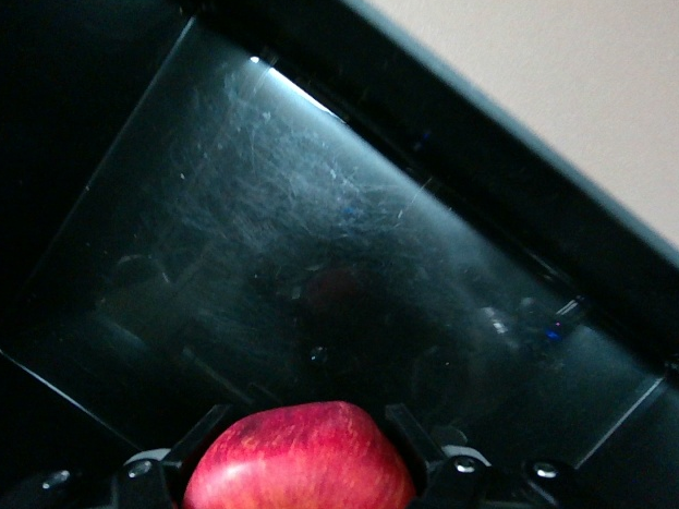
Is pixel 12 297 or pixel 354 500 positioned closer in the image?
pixel 354 500

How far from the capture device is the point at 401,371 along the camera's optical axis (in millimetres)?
227

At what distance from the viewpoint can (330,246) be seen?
0.715 feet

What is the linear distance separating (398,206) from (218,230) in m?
0.09

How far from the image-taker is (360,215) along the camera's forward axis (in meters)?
0.21

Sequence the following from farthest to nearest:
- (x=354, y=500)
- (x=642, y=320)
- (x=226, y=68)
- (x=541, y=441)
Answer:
(x=541, y=441) > (x=226, y=68) > (x=642, y=320) > (x=354, y=500)

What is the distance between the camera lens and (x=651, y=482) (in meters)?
0.20

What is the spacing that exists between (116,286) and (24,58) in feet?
0.39

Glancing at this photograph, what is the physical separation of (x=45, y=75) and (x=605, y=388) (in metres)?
0.30

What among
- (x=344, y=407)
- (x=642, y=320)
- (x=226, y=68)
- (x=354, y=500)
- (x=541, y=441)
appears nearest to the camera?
(x=354, y=500)

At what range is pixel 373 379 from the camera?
22.9 centimetres

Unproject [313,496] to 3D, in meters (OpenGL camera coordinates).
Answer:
(-0.006, -0.057, -0.098)

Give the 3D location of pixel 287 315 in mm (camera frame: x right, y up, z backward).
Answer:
(-28, -33, -225)

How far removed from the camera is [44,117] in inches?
6.82

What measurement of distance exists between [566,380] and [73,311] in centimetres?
27.2

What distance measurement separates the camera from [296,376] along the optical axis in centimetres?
23.1

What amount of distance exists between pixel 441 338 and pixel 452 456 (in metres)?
0.12

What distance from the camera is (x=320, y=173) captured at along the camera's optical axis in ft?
0.70

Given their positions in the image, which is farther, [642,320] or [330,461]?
[642,320]

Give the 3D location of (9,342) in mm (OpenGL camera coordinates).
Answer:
(-189, -51, -239)

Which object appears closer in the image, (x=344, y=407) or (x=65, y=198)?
(x=344, y=407)

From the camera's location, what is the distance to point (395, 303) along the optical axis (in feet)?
0.73

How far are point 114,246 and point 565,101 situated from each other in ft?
0.79
